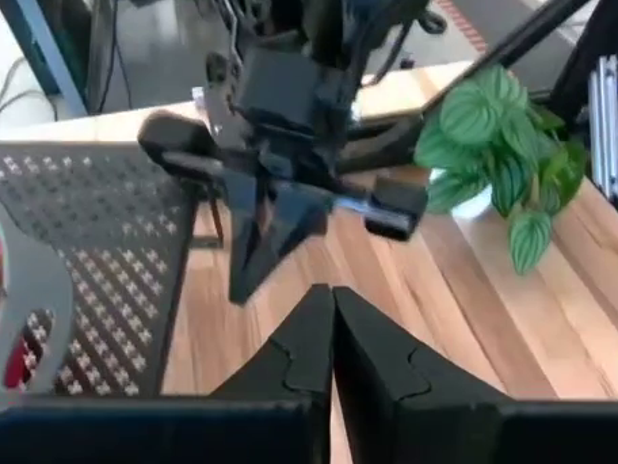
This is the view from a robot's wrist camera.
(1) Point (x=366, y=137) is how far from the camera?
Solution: 21.7 inches
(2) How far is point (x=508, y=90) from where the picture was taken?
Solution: 16.1 inches
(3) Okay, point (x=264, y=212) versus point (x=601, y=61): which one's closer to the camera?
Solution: point (x=264, y=212)
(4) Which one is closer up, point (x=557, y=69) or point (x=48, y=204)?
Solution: point (x=48, y=204)
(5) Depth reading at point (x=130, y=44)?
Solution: 79.1 inches
